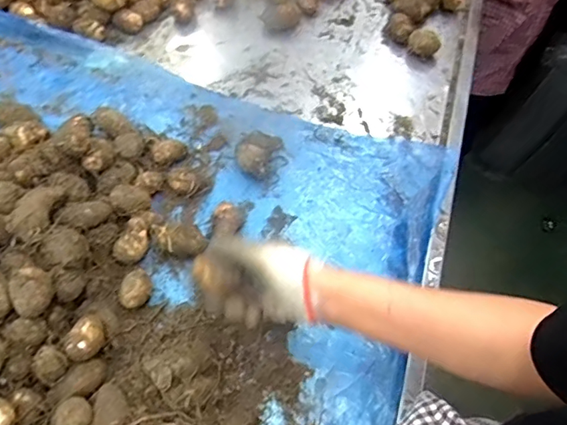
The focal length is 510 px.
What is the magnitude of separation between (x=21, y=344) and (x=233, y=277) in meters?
0.21

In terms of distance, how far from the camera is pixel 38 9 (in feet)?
2.60

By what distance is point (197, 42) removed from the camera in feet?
2.67

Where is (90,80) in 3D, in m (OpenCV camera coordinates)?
(-0.288, -0.197, 0.757)

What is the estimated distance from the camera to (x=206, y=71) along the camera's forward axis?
786 mm

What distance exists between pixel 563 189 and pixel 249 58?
1266 millimetres

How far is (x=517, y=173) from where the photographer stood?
161.2cm

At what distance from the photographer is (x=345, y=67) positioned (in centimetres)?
79.2

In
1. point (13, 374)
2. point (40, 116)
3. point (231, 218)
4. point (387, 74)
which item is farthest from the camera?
point (387, 74)

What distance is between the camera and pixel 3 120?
68.5cm

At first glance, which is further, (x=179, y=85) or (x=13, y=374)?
(x=179, y=85)

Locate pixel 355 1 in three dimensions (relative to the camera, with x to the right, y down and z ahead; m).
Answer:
(0.124, -0.363, 0.866)

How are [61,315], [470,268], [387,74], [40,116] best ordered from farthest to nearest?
1. [470,268]
2. [387,74]
3. [40,116]
4. [61,315]

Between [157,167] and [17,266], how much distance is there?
219mm

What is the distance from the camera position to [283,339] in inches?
22.88

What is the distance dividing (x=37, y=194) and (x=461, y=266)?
1249 millimetres

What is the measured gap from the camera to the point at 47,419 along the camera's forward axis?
1.624 ft

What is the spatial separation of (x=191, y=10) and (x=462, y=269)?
42.36 inches

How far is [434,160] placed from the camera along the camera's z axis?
2.236 feet

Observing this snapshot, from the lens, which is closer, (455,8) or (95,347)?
(95,347)

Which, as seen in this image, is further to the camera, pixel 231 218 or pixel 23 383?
pixel 231 218

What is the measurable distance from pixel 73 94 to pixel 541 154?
4.376 ft

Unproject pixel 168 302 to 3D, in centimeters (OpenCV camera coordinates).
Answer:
(-13.4, 10.5, 59.3)
